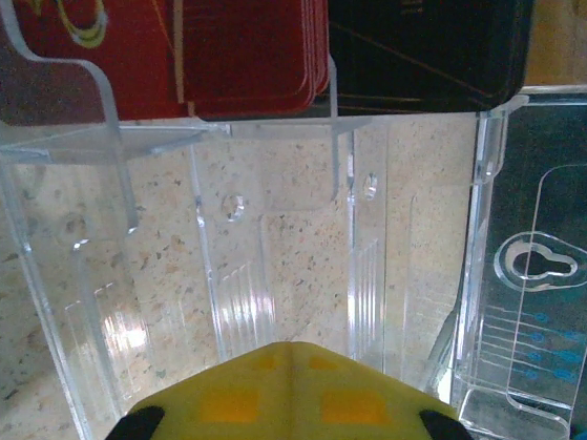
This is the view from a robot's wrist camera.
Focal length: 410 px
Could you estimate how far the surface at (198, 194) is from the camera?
0.116 m or so.
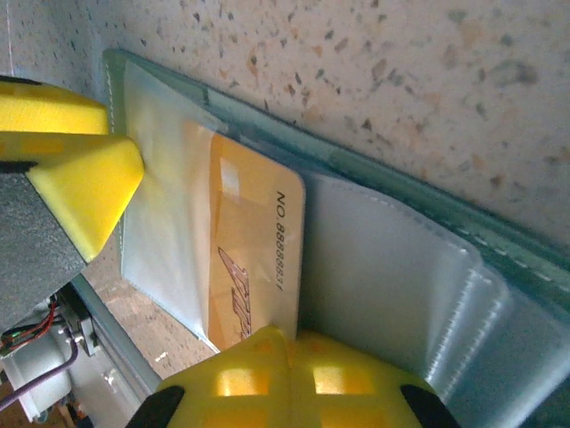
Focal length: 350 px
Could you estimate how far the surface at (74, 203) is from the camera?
0.099 m or so.
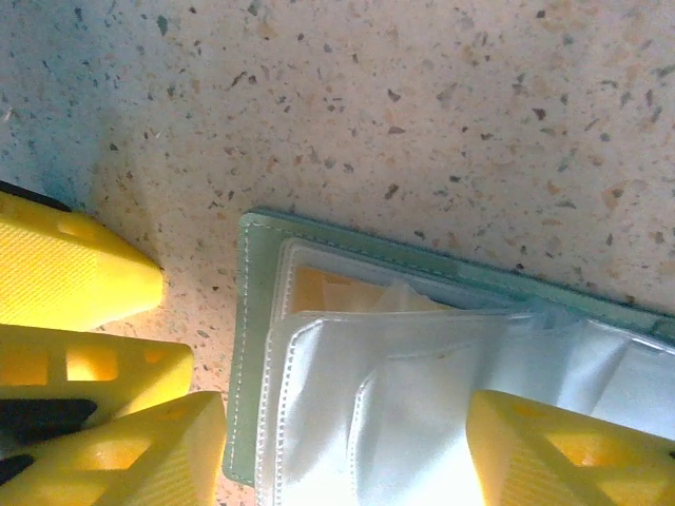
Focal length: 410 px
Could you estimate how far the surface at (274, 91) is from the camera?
0.102 m or so.
